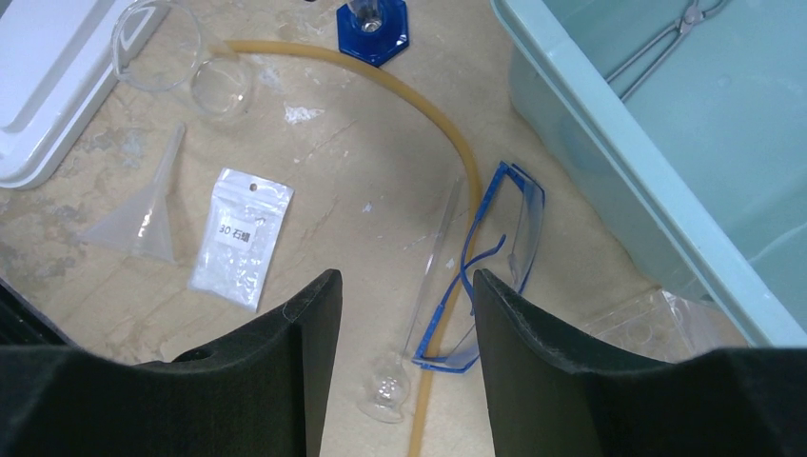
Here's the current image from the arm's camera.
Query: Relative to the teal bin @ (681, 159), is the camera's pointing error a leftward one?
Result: yes
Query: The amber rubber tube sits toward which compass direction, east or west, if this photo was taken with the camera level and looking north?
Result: west
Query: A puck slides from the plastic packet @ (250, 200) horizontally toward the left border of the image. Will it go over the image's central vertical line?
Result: no
